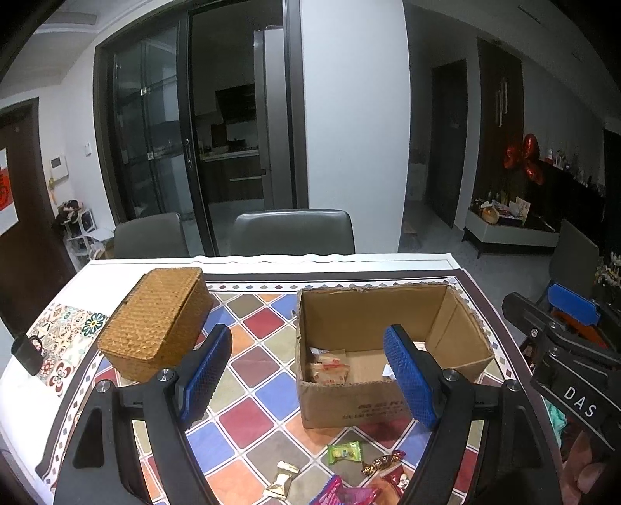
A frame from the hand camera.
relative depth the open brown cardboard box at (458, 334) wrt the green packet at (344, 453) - 4.5 centimetres
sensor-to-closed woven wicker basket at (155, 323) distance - 34.5 centimetres
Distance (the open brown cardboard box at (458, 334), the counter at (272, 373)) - 30.3 centimetres
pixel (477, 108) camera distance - 152.6 centimetres
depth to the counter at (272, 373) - 37.2 centimetres
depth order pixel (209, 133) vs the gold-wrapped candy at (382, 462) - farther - Pixel (209, 133)
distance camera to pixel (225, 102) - 272.8 centimetres
